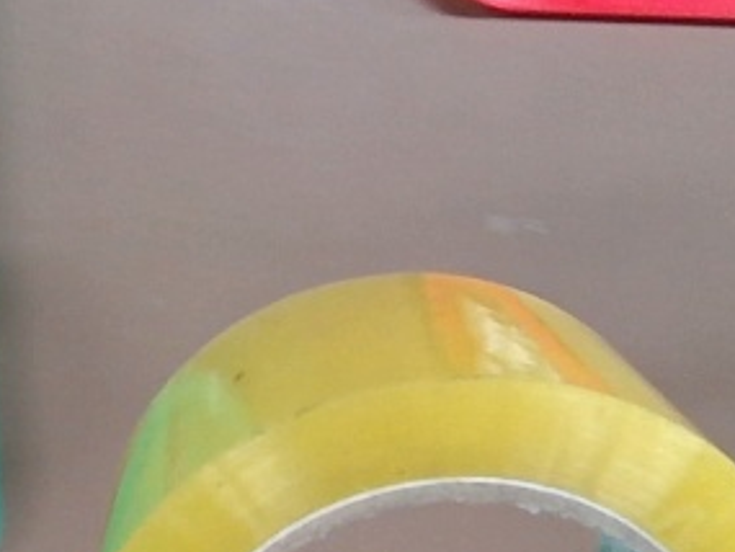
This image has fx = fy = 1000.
- How far is it from the spot at column 295, row 112 over to the spot at column 370, row 264?
(1) 937 mm
(2) 205 mm
(3) 96 mm
(4) 438 mm
- 3
- Can you tell me whether the spot at column 233, row 246 or the spot at column 519, row 364 is closer to the camera?
(1) the spot at column 519, row 364
(2) the spot at column 233, row 246
- 1
- What's the 3D distance the spot at column 52, row 442 to the spot at column 519, row 364?
(1) 425 mm
(2) 215 mm
- 1
- How far is the spot at column 52, row 442 from where the picture was taken?
(1) 510 mm
(2) 261 mm
- 1
- Quick check: how far is the spot at column 393, row 143 from the spot at column 519, row 233?
(1) 157 mm
(2) 61 mm
(3) 98 mm
- 3
